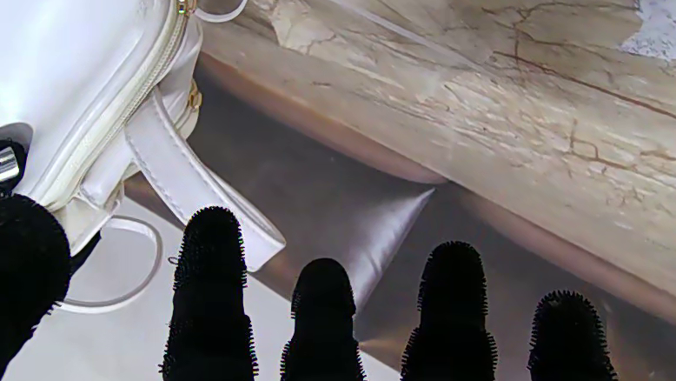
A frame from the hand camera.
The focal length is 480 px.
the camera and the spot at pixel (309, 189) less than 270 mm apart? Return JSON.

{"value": false}

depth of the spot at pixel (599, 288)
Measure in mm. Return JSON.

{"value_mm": 504}

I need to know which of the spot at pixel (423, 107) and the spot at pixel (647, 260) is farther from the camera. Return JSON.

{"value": "spot at pixel (647, 260)"}

